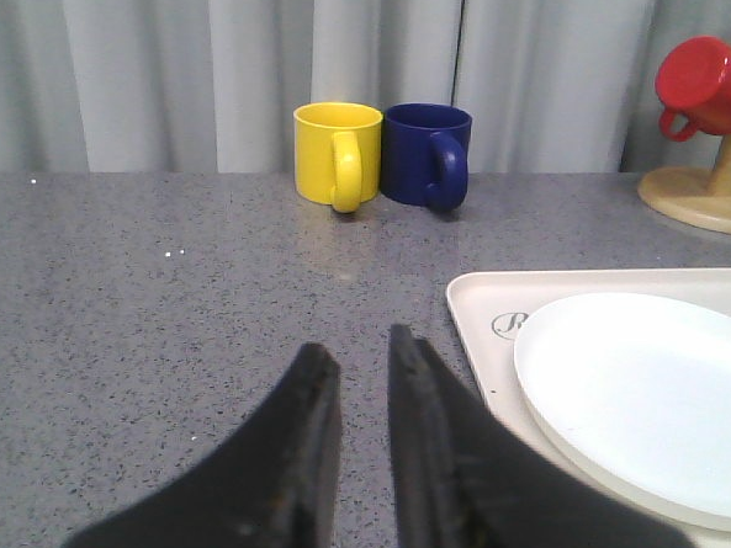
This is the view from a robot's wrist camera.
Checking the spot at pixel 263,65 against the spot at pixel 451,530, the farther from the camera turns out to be the spot at pixel 263,65.
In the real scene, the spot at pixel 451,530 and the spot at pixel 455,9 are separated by 599 millimeters, point to point.
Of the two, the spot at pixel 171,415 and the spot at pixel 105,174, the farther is the spot at pixel 105,174.
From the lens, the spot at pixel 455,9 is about 589 millimeters away.
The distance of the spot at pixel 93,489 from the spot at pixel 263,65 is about 448 millimeters.
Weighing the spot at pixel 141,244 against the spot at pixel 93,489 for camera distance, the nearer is the spot at pixel 93,489.
